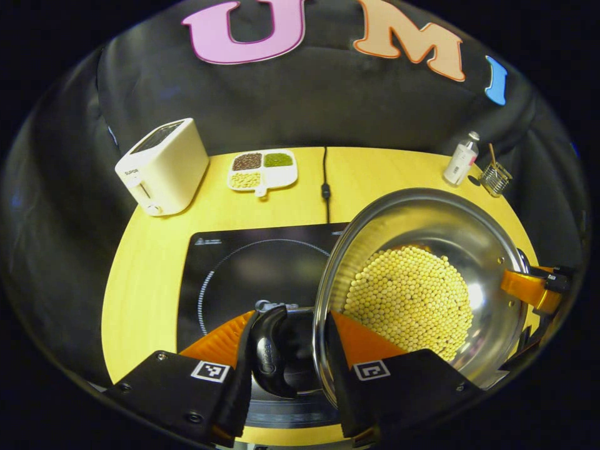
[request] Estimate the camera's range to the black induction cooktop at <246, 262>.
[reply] Somewhere near 0.254 metres.
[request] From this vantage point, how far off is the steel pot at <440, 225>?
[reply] Estimated at 0.193 metres.
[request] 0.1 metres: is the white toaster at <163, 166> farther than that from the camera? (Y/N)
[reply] Y
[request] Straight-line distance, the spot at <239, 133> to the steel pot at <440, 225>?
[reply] 0.514 metres or so.
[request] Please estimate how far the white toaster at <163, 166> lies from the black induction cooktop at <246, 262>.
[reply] Somewhere around 0.251 metres.
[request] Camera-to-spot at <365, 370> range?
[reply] The depth is 0.057 metres.
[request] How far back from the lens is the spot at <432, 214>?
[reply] Depth: 0.188 metres.
